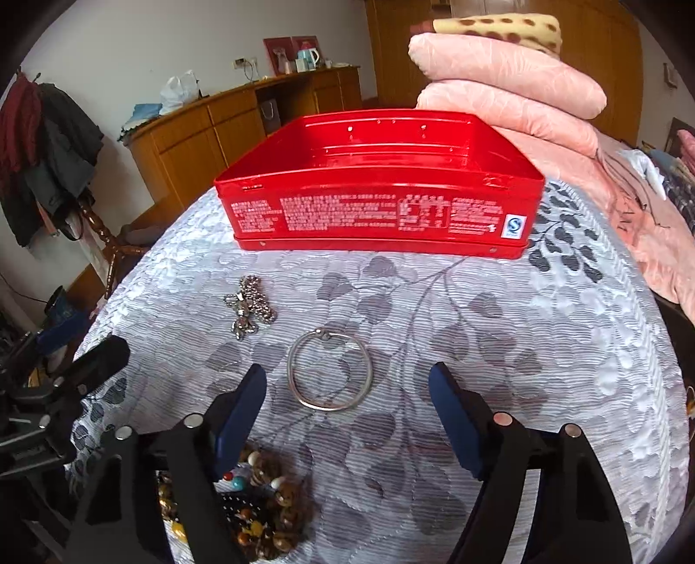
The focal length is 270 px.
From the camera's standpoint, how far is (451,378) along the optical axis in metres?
0.10

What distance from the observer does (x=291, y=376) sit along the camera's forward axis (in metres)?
0.14

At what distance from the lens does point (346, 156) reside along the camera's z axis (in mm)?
345

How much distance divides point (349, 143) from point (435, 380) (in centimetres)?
34.6

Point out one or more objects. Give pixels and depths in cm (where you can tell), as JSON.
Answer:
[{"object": "brown bead bracelet", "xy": [265, 508]}, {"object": "red tin box", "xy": [378, 204], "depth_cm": 16.7}, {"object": "silver chain", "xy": [248, 308]}, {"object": "grey leaf-patterned quilt", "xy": [500, 330], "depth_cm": 14.1}, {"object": "silver bangle", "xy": [330, 375]}, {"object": "coat stand", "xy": [97, 223]}]

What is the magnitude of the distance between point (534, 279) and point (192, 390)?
0.806 feet

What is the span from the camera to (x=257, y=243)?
21.4cm

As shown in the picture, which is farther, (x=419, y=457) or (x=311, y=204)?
(x=311, y=204)

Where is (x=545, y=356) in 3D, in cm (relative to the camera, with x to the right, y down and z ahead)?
(11.7, 3.6, 12.3)

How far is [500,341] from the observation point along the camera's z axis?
5.36 inches

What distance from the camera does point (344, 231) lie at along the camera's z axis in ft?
0.62

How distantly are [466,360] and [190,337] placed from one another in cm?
18.1

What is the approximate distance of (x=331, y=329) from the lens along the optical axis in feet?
0.52

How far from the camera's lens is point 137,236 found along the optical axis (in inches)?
45.75

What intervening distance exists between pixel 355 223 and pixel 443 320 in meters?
0.09

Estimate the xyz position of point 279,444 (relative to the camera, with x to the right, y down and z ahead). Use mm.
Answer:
(-34, 74, 115)

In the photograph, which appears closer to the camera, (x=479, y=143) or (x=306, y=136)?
(x=479, y=143)

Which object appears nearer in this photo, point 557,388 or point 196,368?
point 557,388
